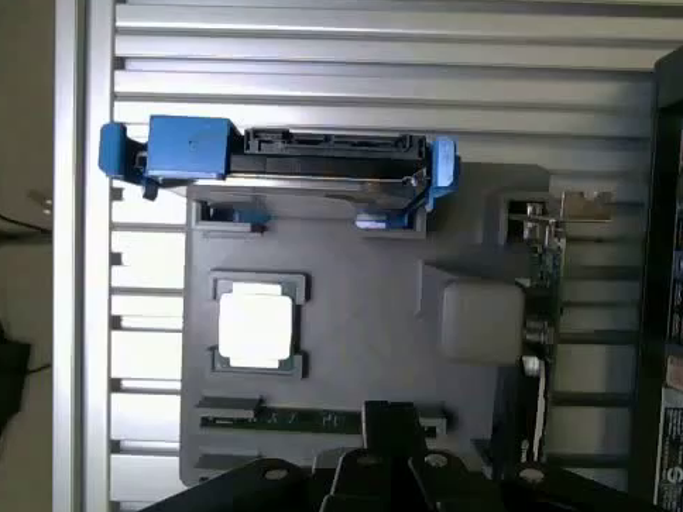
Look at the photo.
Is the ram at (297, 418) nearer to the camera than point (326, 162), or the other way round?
Point (326, 162).

